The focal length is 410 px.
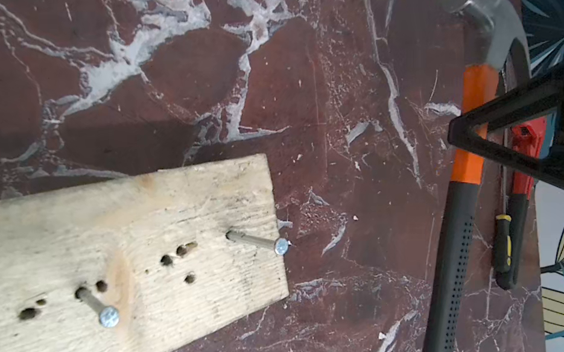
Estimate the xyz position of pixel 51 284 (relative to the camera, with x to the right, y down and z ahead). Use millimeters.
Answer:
(-93, 41, 150)

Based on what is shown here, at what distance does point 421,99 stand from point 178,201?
29.9 centimetres

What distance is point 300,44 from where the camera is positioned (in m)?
0.31

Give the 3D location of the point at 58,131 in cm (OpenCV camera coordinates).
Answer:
(-11.2, -2.1, 19.3)

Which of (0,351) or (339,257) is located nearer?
(0,351)

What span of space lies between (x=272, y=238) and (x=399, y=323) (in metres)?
0.20

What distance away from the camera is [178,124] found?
0.24m

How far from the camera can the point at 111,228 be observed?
0.17m

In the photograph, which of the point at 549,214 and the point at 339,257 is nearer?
the point at 339,257

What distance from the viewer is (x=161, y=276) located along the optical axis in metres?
0.18

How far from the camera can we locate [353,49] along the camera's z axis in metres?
0.35

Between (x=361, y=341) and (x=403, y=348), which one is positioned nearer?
(x=361, y=341)

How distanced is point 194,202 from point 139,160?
47mm

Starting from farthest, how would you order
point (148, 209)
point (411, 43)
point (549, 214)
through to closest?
point (549, 214)
point (411, 43)
point (148, 209)

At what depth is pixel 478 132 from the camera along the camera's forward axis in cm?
28.0

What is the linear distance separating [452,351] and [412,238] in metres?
0.13

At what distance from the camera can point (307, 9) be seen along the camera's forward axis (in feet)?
1.05

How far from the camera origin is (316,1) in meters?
0.33

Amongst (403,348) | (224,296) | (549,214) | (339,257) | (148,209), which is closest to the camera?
(148,209)

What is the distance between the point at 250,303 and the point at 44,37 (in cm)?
16.4

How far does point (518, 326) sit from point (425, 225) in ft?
0.79

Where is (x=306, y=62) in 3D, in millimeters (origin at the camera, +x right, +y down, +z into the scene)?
(16, -77, 315)

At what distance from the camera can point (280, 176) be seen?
289 millimetres
